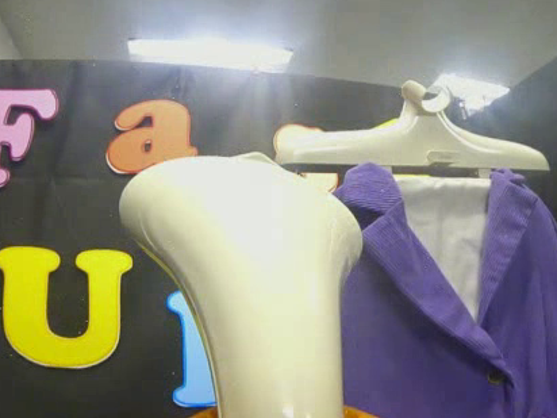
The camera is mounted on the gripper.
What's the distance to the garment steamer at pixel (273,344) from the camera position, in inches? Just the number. 4.5
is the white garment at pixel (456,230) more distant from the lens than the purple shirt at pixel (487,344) yes
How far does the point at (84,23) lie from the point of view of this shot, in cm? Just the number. 228.5
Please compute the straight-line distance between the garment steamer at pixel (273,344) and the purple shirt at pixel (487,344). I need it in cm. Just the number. 35.6
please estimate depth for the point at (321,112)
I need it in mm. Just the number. 1259
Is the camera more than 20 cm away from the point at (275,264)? no
